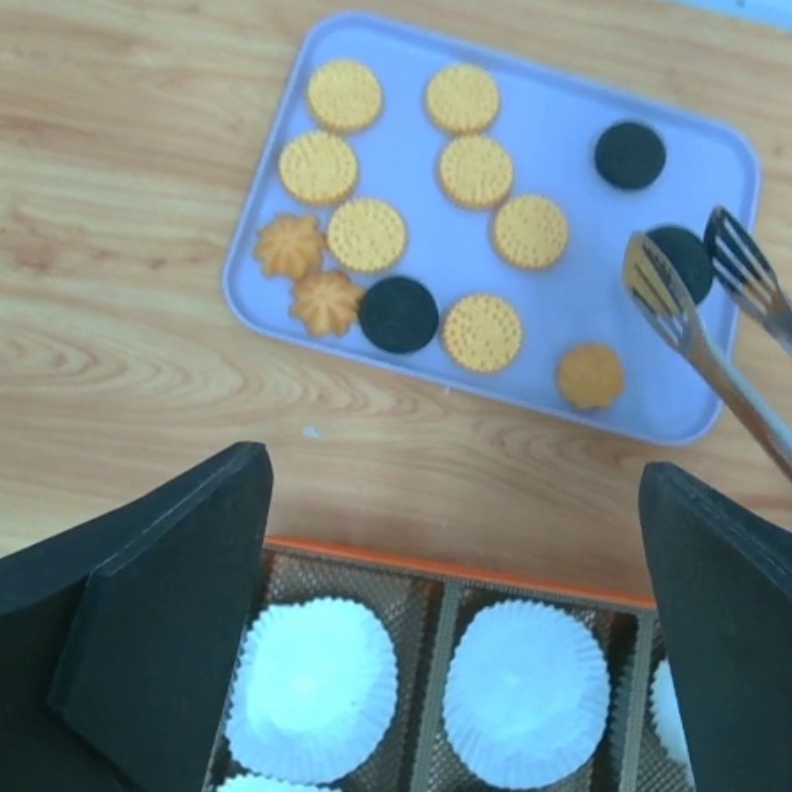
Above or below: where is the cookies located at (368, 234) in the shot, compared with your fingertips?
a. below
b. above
b. above
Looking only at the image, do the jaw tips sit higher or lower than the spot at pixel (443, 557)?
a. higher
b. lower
a. higher
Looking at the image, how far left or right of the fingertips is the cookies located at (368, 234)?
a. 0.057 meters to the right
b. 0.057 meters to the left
b. 0.057 meters to the left
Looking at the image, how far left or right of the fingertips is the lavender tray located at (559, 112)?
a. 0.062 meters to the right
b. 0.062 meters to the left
a. 0.062 meters to the right
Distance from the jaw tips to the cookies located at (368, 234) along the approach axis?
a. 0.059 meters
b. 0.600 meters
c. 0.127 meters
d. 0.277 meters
d. 0.277 meters
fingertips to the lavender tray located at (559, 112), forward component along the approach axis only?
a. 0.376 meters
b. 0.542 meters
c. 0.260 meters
a. 0.376 meters
